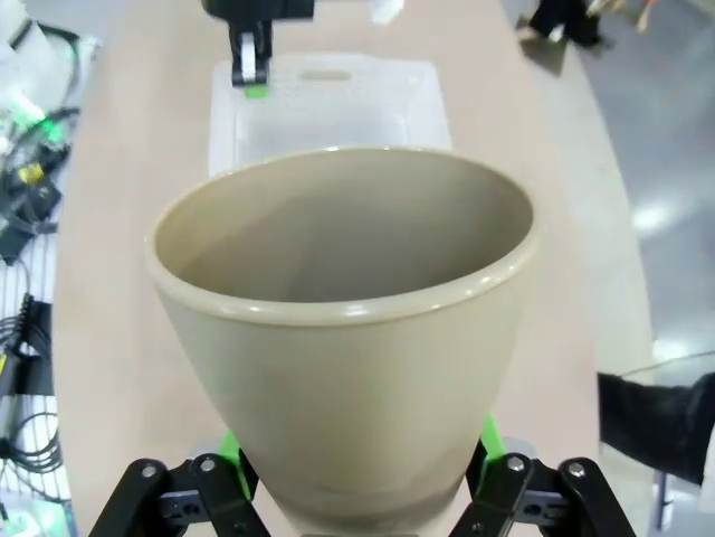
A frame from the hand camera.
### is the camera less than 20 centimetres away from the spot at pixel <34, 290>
No.

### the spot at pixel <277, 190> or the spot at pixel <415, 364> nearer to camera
The spot at pixel <415, 364>.

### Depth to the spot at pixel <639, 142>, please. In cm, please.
Roughly 149.3 centimetres.

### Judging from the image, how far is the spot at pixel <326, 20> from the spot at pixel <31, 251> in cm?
Roughly 54.4 centimetres.

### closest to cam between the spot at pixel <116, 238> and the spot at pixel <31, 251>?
The spot at pixel <116, 238>.

